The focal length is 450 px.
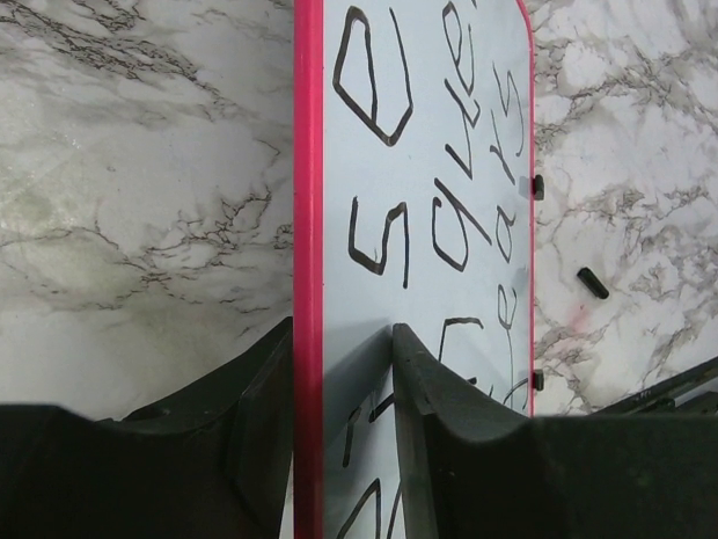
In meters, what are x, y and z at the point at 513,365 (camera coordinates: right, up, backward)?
(0.102, -0.063, -0.296)

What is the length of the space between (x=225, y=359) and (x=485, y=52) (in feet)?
0.739

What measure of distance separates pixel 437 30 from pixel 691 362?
0.545 meters

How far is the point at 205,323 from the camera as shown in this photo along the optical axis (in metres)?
0.258

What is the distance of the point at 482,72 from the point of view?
0.239m

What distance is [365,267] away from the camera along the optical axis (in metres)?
0.134

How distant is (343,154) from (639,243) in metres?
0.462

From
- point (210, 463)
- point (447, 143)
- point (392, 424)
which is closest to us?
point (210, 463)

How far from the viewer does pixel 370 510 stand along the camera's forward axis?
0.136m

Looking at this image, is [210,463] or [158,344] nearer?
[210,463]

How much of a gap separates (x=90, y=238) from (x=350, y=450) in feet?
0.601

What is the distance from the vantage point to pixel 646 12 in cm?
48.1

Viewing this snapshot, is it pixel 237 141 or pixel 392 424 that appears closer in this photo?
pixel 392 424

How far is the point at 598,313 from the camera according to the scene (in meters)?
0.440

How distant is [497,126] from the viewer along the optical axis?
264 mm

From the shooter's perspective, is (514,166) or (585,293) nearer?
(514,166)

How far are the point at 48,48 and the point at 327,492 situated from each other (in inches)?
9.60

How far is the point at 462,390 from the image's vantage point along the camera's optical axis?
0.089 m

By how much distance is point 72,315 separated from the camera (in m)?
0.227

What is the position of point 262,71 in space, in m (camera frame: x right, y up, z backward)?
(-0.058, 0.119, -0.275)

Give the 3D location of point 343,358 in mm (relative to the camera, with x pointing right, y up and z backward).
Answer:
(-4, -24, -122)

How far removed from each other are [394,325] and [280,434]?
5.8cm

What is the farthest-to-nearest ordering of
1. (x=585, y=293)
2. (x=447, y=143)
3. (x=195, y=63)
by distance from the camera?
(x=585, y=293)
(x=195, y=63)
(x=447, y=143)
